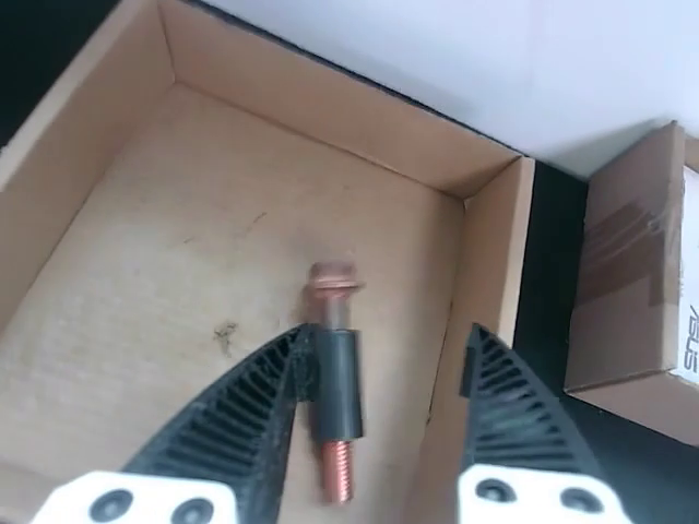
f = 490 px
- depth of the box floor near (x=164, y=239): 176 mm
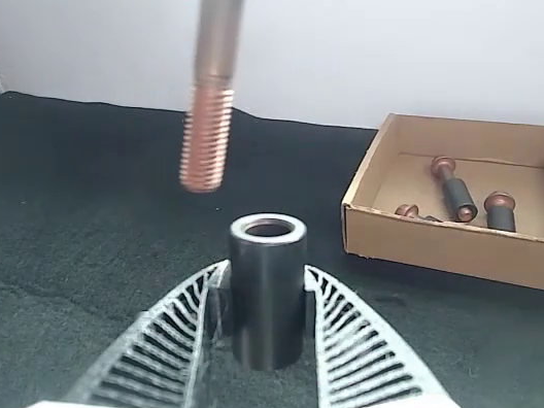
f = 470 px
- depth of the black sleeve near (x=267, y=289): 116 mm
